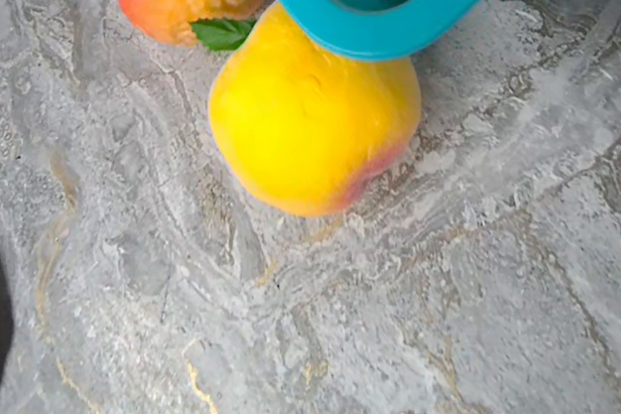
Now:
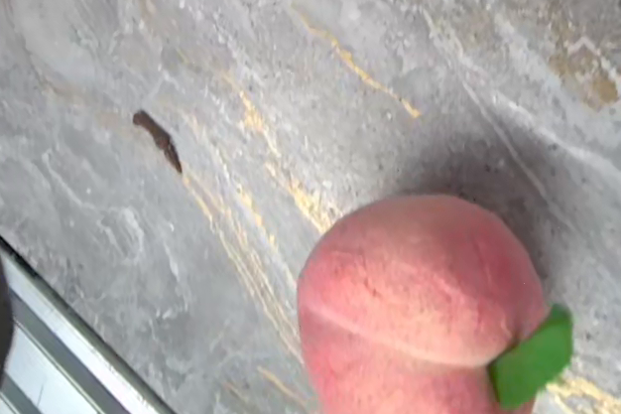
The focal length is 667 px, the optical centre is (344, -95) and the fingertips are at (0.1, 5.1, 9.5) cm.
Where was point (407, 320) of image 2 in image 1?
out of view
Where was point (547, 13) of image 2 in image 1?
out of view
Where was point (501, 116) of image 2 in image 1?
out of view
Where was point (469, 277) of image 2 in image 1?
out of view
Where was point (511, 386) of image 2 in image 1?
out of view
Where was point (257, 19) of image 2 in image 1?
[145, 358]
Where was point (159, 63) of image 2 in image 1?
[36, 371]
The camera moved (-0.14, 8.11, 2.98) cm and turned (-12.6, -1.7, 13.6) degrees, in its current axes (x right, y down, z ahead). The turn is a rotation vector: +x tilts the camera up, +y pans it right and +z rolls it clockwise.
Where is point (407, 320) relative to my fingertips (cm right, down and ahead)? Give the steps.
In image 1: out of view, so can't triangulate
Depth ≈ 18.2 cm
Right of the camera ≈ 1.7 cm
Down from the camera ≈ 10.6 cm
Offset = (right, down, depth) - fingertips = (1.7, 10.6, 18.2) - (0.1, 5.1, 9.5) = (1.6, 5.5, 8.7) cm
Would the fingertips close on that exact spot? no
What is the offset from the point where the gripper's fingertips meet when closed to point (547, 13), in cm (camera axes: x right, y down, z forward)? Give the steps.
In image 1: out of view, so can't triangulate
Depth ≈ 24.3 cm
Right of the camera ≈ 7.4 cm
Down from the camera ≈ 3.7 cm
Offset = (right, down, depth) - fingertips = (7.4, 3.7, 24.3) - (0.1, 5.1, 9.5) = (7.3, -1.4, 14.8) cm
Would the fingertips close on that exact spot? no
